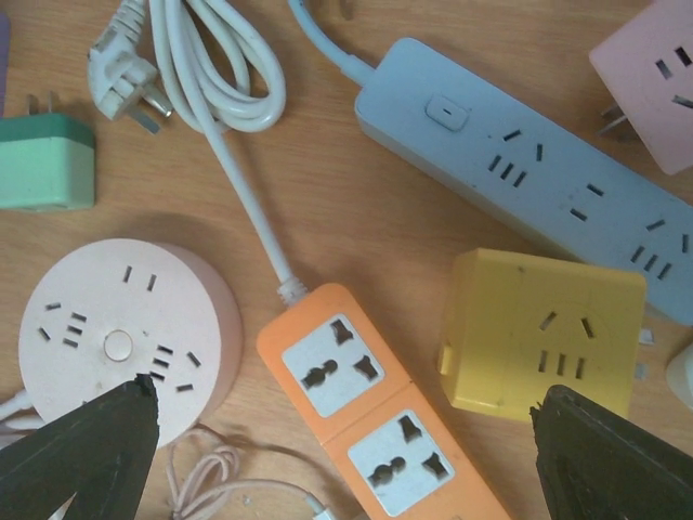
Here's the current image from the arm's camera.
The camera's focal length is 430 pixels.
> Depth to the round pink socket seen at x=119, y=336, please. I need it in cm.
Roughly 19.5 cm
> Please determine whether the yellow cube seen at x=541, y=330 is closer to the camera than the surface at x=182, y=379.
Yes
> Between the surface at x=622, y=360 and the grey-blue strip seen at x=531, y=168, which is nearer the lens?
The surface at x=622, y=360
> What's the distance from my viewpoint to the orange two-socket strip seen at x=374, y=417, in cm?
Roughly 18.0 cm
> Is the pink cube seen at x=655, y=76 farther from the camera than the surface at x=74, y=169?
No
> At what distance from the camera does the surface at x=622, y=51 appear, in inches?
Roughly 6.4 in
